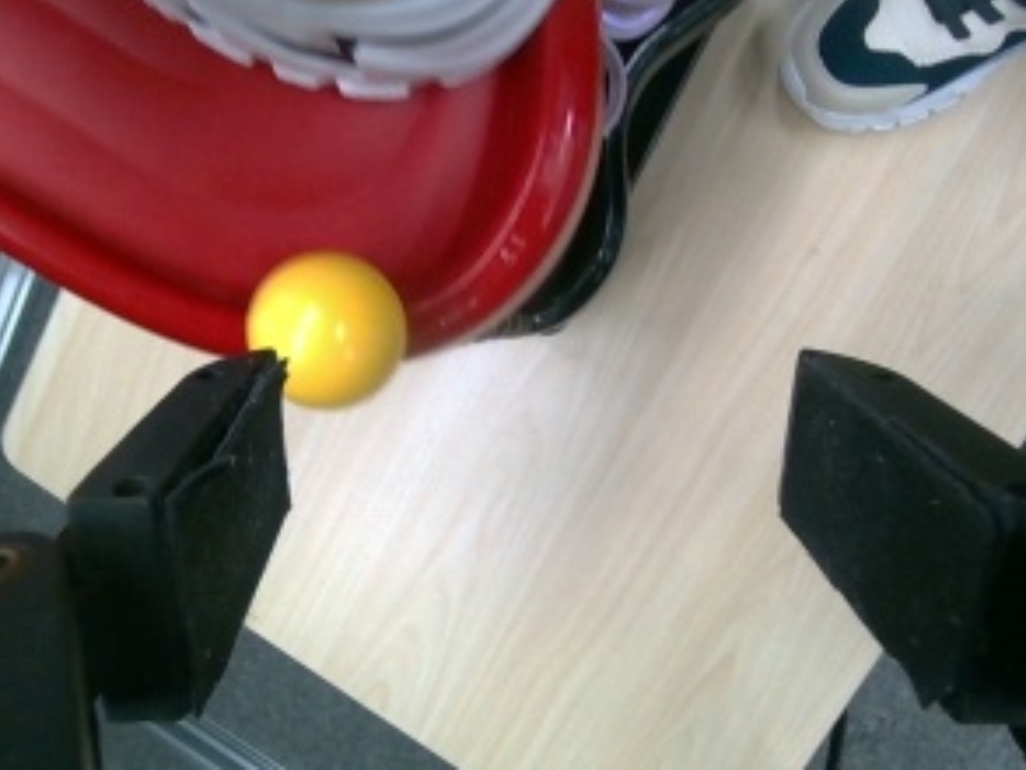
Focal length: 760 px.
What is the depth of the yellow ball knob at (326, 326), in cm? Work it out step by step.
Actual size ≈ 3.1 cm
Edges: (273, 273), (384, 384)
Apparent size = √((384 - 273)² + (384 - 273)²) = 157 px
Distance from the camera = focal length × actual size / apparent size = 760 × 3.1 / 157 = 15.0 cm
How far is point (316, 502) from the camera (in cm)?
52.4
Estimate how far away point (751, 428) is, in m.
0.46
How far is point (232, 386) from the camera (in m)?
0.09
